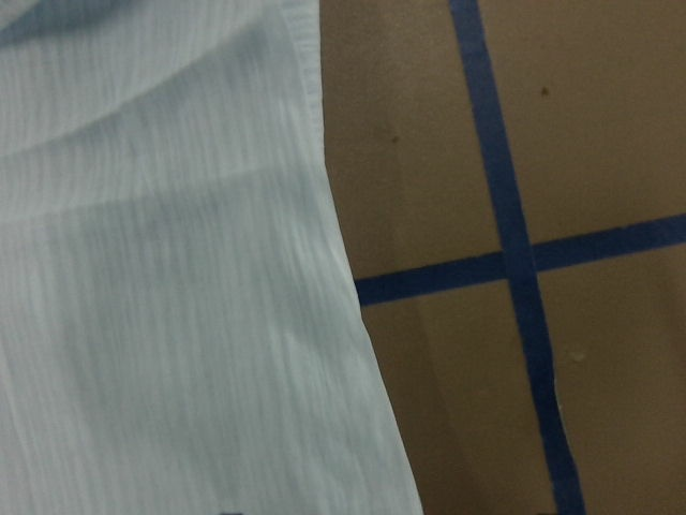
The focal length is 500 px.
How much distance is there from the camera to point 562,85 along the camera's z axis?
0.17 m

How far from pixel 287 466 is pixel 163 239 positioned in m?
0.09

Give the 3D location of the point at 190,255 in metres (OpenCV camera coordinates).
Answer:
(-0.055, 0.000, 0.177)

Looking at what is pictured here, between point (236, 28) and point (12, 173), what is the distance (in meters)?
0.10

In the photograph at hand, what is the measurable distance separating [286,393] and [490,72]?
133 mm

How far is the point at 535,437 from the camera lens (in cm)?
17.2

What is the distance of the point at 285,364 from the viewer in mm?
167

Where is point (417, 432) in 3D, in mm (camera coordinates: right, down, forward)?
(26, 62, 175)

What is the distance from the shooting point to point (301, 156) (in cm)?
16.7

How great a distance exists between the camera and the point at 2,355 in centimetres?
18.3

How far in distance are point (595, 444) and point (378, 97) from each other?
14.3cm

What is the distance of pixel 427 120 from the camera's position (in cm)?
17.7

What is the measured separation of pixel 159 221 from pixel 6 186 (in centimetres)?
6.2

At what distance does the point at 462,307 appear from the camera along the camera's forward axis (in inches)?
6.88

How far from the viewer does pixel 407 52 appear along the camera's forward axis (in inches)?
7.03

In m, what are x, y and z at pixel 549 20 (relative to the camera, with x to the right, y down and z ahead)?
(0.072, -0.083, 0.175)

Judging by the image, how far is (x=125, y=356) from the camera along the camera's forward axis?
0.18 m
